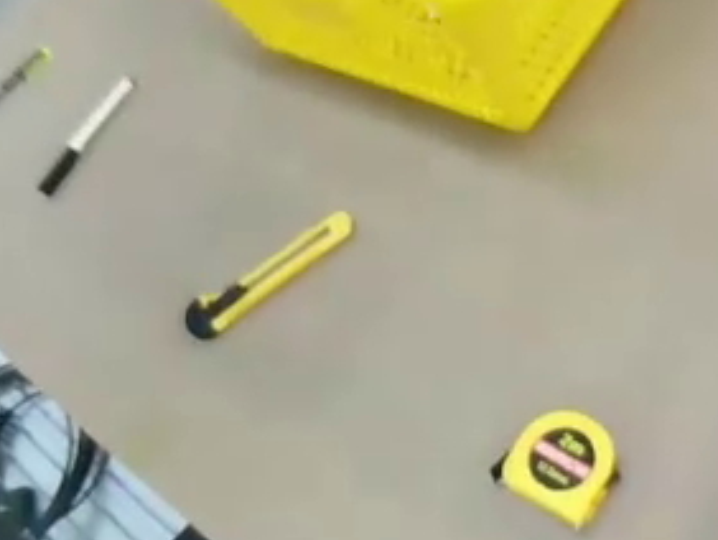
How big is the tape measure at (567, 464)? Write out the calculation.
Actual span ≈ 6.1 cm
Opposite edges: (521, 435), (607, 490)
Apparent span = √((607 - 521)² + (490 - 435)²) = 102 px
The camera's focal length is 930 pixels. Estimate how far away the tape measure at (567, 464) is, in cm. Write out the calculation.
Depth = focal length × actual span / apparent span = 930 × 6.1 / 102 = 55.6 cm
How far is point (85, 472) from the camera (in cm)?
83.1
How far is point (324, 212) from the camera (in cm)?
68.6
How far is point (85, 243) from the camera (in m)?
0.767
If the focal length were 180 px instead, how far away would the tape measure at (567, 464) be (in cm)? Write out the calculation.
Depth = focal length × actual span / apparent span = 180 × 6.1 / 102 = 10.8 cm
